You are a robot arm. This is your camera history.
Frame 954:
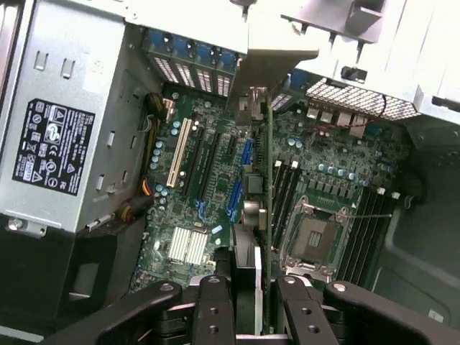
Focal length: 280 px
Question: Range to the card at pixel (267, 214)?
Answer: 126 mm

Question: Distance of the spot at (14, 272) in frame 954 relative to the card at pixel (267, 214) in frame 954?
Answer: 212 mm

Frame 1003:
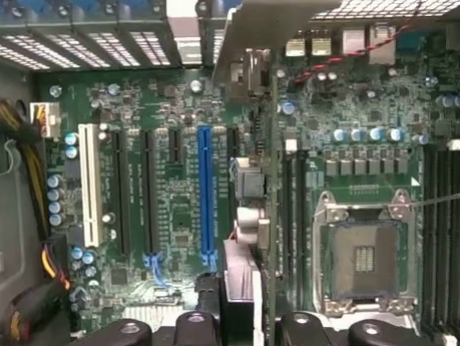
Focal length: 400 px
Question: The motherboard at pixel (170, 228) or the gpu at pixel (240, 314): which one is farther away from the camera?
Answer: the motherboard

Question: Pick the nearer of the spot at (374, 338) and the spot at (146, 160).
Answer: the spot at (374, 338)

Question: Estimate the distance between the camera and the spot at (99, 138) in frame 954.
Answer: 215 mm

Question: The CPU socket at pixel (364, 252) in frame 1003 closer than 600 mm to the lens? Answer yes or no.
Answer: yes

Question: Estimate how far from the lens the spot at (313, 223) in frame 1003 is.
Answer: 292 mm

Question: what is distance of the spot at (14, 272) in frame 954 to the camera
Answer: 216 mm

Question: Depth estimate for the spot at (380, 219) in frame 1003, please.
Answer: 293 mm

